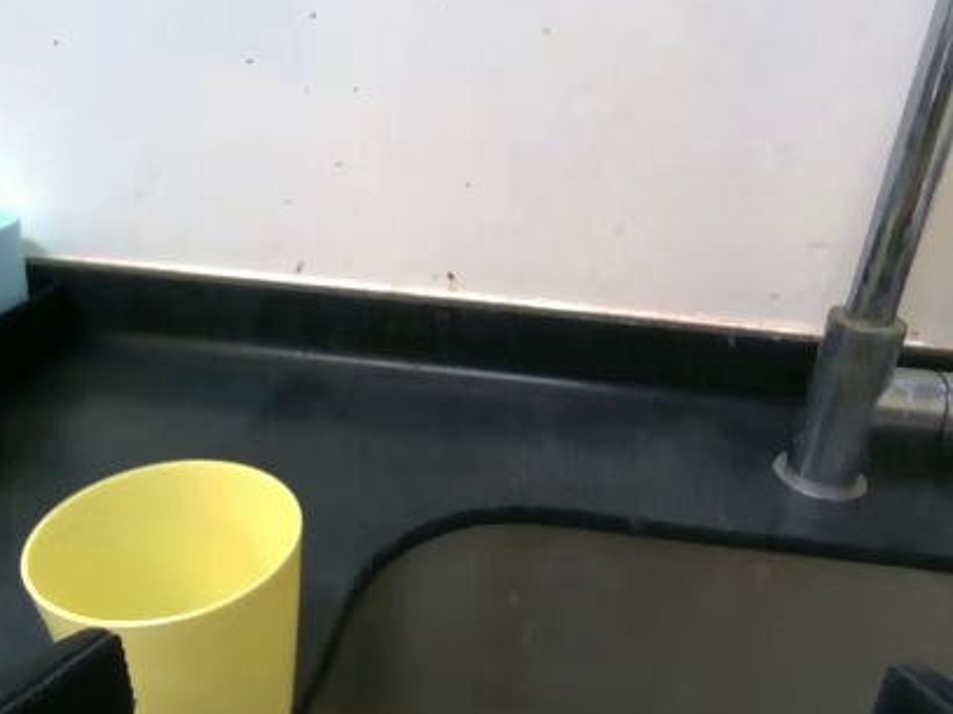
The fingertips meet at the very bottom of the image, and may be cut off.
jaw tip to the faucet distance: 34.4 centimetres
